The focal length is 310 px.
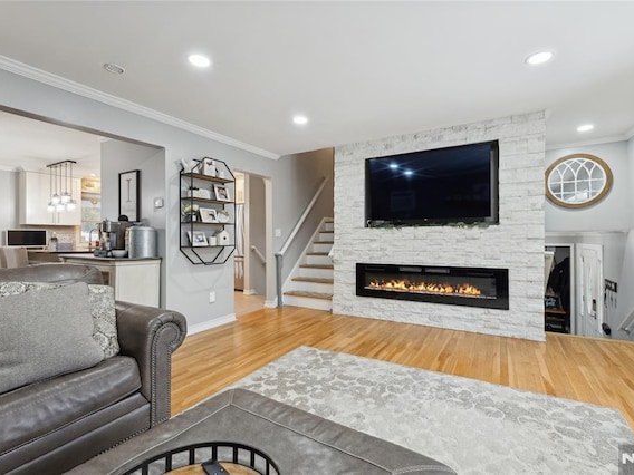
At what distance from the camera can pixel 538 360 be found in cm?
270

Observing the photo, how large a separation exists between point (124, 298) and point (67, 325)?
5.99 feet

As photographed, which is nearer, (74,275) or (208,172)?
(74,275)

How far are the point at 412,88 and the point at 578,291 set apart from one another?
15.8 feet

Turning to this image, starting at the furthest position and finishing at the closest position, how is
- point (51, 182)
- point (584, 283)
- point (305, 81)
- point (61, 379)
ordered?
point (51, 182) → point (584, 283) → point (305, 81) → point (61, 379)

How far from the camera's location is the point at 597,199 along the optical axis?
4.30m

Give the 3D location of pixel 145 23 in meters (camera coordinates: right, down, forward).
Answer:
(-1.06, -1.34, 1.98)

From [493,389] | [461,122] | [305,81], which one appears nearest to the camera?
[493,389]

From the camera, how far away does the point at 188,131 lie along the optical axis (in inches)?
147

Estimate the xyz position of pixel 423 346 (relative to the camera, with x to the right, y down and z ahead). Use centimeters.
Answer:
(112, 114, 316)

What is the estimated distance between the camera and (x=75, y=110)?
2.79 m

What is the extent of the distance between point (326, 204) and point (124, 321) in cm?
510

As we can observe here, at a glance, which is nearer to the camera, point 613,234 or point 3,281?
point 3,281

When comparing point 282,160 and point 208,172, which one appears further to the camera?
point 282,160

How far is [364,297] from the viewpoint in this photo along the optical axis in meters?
4.34

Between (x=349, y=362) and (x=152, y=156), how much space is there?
124 inches

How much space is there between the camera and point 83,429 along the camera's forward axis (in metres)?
1.38

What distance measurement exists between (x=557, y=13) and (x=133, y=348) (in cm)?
312

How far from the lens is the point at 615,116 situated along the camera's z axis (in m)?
3.41

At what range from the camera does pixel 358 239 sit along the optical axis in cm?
443

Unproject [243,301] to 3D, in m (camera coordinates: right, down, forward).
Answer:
(-1.31, 1.16, 5.65)

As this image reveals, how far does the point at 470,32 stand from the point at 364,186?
2.52m

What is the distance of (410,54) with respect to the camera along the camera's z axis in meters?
2.22
